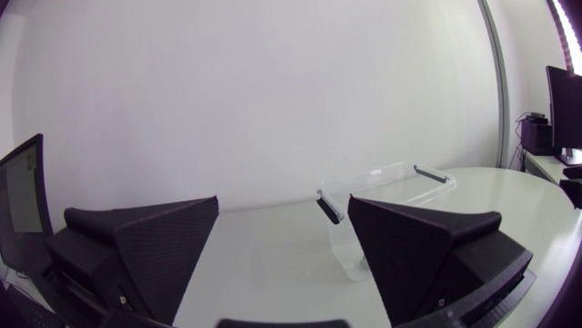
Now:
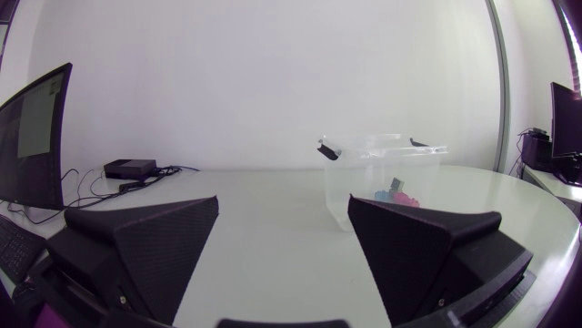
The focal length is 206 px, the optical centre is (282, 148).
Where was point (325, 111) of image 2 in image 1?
[318, 138]
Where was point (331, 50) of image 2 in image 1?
[317, 70]
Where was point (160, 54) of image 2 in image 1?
[136, 97]
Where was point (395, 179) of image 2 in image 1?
hidden
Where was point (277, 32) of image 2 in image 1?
[256, 58]
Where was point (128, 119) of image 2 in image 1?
[116, 169]
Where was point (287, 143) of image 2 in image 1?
[283, 177]
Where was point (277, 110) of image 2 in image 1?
[268, 145]
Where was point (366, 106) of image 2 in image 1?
[362, 125]
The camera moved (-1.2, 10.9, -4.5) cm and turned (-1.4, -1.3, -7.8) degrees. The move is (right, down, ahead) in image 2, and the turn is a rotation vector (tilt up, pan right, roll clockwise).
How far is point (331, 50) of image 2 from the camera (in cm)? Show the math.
Match in image 1: (317, 70)
Lens distortion: too large to triangulate
Estimated depth ~ 72.6 cm
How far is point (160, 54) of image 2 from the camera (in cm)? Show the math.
Match in image 1: (136, 97)
Lens distortion: too large to triangulate
Estimated depth ~ 70.9 cm
